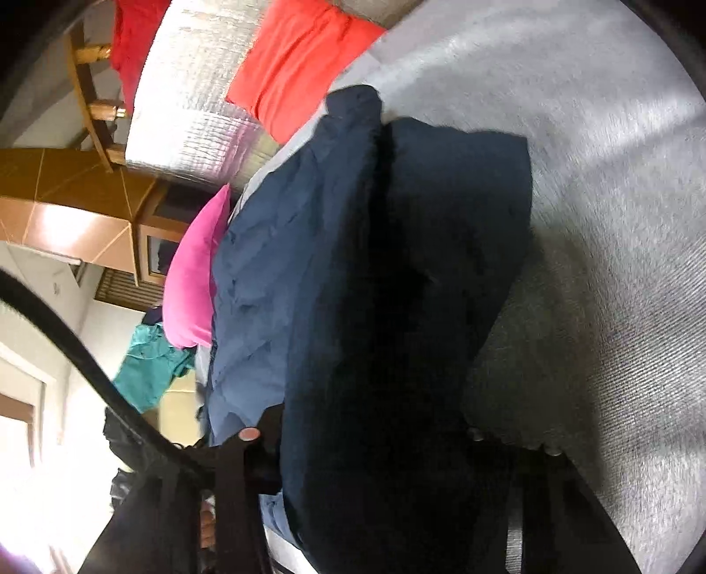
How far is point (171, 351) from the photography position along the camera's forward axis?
786 millimetres

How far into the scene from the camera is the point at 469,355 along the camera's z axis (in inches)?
3.92

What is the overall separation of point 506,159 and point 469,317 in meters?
0.076

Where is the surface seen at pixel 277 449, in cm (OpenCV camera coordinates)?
(-2.6, 4.5, 7.8)

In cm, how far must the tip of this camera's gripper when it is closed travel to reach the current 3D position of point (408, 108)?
21.1

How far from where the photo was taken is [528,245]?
0.090 meters

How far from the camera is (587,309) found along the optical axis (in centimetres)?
6.8

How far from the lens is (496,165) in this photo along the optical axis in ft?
0.323

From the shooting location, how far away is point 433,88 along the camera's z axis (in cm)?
15.2

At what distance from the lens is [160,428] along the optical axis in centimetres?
72.9

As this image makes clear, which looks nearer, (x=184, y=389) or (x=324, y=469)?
(x=324, y=469)

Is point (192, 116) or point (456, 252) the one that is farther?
point (192, 116)

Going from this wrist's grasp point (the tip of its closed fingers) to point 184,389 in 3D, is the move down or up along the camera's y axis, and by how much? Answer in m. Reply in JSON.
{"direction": "down", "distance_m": 0.234}

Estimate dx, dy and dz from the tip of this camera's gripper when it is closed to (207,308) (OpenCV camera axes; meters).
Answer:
(-0.333, -0.042, 0.410)

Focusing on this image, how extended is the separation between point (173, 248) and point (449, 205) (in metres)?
1.100

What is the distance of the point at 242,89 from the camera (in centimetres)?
51.7

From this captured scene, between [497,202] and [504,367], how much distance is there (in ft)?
0.224

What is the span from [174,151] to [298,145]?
2.183ft

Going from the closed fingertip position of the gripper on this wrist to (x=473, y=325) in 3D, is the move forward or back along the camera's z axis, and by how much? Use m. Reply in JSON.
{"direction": "back", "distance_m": 0.029}

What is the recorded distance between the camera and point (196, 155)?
2.386 ft

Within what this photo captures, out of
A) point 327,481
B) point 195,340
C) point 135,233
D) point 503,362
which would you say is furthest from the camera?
point 135,233

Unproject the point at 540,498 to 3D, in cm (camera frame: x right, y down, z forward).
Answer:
(5.0, 5.2, 4.8)

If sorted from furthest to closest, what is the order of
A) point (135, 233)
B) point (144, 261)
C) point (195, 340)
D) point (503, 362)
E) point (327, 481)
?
point (144, 261) → point (135, 233) → point (195, 340) → point (503, 362) → point (327, 481)

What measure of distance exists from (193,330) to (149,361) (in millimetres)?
554

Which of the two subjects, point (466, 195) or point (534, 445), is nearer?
point (534, 445)

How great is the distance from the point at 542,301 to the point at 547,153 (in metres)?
0.068

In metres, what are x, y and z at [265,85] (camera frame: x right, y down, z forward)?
(-0.231, -0.571, 0.483)
